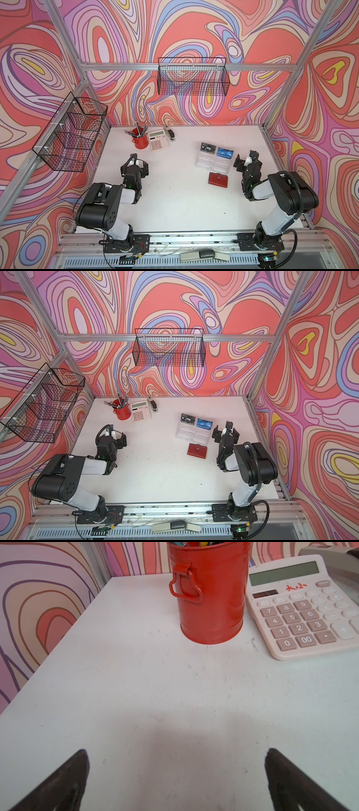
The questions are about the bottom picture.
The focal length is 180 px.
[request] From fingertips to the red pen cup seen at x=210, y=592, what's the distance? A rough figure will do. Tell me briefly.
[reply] Around 157 millimetres, I'd say.
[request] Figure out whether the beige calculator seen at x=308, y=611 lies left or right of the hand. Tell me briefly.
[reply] The beige calculator seen at x=308, y=611? right.
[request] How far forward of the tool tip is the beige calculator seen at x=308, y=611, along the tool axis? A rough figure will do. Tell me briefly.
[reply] Roughly 162 millimetres ahead of the tips.
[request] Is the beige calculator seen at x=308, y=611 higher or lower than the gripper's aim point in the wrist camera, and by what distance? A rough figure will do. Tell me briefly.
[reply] 36 millimetres up relative to the gripper axis.
